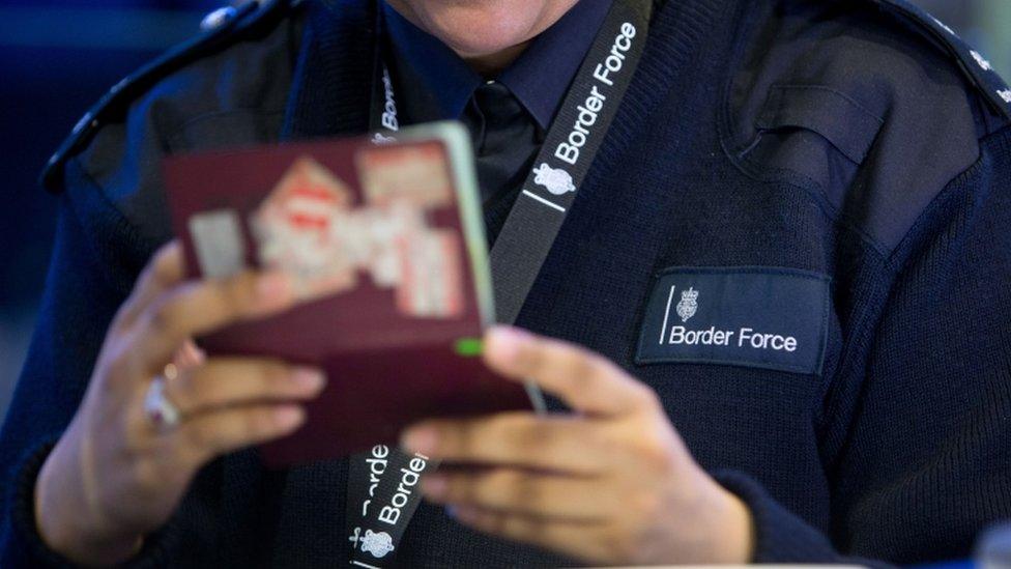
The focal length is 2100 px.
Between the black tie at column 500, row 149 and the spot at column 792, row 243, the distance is 0.179 m.
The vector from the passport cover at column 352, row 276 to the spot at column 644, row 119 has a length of 0.390 m.
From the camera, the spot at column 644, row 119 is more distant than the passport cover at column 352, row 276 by 0.351 m.
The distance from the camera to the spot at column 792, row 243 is 1.162 m.
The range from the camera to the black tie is 1.215 m.
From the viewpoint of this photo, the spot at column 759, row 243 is 1.168 m away.
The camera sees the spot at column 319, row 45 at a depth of 1.280 m.
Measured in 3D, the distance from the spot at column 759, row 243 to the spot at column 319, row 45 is 0.305 m.
